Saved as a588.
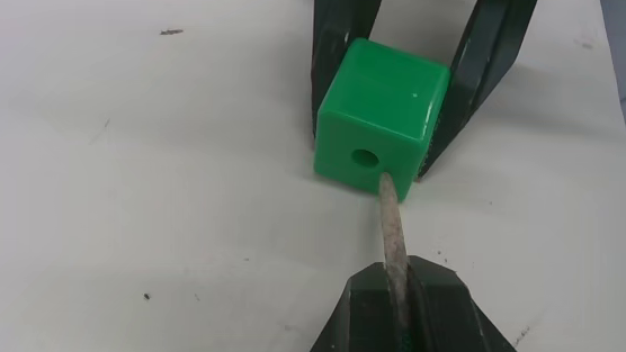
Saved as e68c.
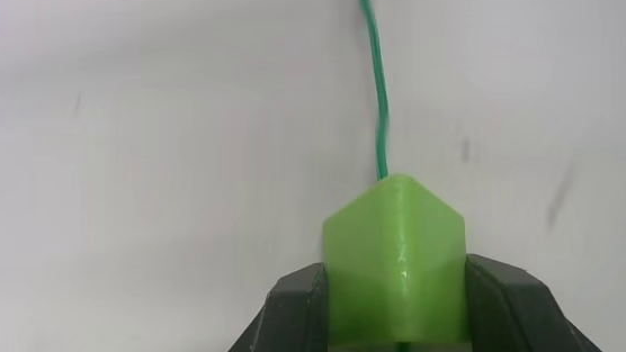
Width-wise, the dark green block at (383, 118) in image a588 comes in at 2.9 cm.
